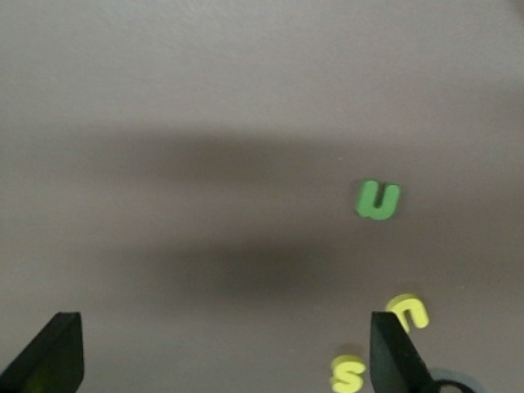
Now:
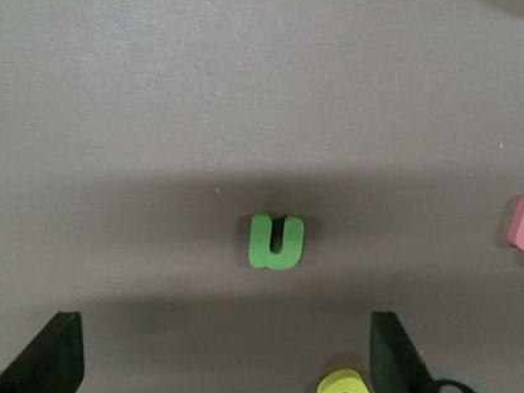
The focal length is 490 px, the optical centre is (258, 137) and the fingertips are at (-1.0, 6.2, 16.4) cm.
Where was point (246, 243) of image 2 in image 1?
[356, 199]
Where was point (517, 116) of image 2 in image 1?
out of view
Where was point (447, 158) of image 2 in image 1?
[503, 154]
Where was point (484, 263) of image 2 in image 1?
[515, 231]
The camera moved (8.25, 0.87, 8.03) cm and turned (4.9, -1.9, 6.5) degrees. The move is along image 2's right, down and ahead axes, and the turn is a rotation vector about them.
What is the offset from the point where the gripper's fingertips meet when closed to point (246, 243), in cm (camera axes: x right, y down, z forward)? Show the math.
In image 1: (356, 199)
Lens distortion: small
With the camera's turn undone = (356, 199) rotated by (-4.9, 1.9, -6.5) degrees = (383, 230)
Shift in x = 383 - 246 = 137 px
Pixels from centre = 383 - 258 = 125 px
Depth = (focal length · move right - pixels from centre · move ahead) / shift = (490 · 8.25 - 125 · 8.03) / 137 = (4042.5 - 1003.75) / 137 = 3038.75 / 137 = 22.2 cm
Right of the camera = (x - centre x) · depth / focal length = (246 - 258) · 22.2 / 490 = -0.5 cm
Down from the camera = (y - centre y) · depth / focal length = (243 - 137) · 22.2 / 490 = 4.8 cm
From the fingertips = (right, down, depth) - fingertips = (-0.5, 4.8, 22.2) - (-1.0, 6.2, 16.4) = (0.5, -1.4, 5.8) cm
Between the fingers? no
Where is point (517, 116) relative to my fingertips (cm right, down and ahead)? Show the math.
In image 1: out of view, so can't triangulate
Depth ≈ 22.9 cm
Right of the camera = (x - centre x) · depth / focal length = (517 - 258) · 22.9 / 490 = 12.1 cm
Down from the camera = (y - centre y) · depth / focal length = (116 - 137) · 22.9 / 490 = -1.0 cm
From the fingertips = (right, down, depth) - fingertips = (12.1, -1.0, 22.9) - (-1.0, 6.2, 16.4) = (13.1, -7.2, 6.5) cm
Between the fingers? no
